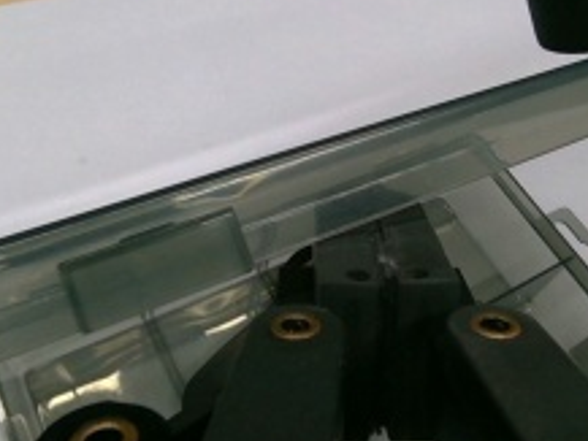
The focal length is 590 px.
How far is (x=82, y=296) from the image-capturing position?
85 mm

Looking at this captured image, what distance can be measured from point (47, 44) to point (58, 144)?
0.064 metres

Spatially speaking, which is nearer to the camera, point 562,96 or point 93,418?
point 93,418

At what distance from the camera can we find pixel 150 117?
0.277m

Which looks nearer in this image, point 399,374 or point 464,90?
point 399,374

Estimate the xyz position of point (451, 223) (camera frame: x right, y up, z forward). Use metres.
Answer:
(0.072, -0.001, 0.264)

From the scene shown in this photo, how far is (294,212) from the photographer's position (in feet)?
0.308

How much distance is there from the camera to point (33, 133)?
264 mm

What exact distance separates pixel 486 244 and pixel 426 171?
17.1 centimetres

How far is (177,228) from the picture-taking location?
0.288 ft

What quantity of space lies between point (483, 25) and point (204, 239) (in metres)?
0.314

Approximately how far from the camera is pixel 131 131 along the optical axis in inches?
10.71

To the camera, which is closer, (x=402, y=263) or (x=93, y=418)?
(x=93, y=418)

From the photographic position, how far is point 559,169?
294 millimetres

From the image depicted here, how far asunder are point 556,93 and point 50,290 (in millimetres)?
87

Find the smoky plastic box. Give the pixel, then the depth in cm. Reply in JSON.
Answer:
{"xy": [199, 280], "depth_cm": 9.0}

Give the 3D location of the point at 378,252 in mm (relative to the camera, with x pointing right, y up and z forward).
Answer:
(13, -5, 90)

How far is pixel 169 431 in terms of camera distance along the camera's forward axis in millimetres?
64
